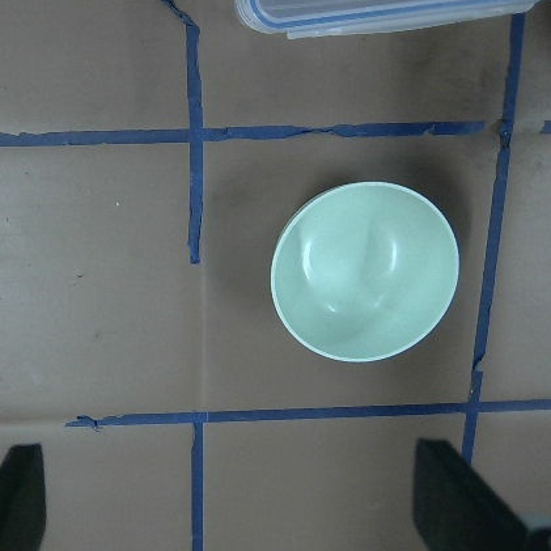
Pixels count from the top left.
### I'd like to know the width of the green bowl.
13.3 cm

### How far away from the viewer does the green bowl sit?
48.3 cm

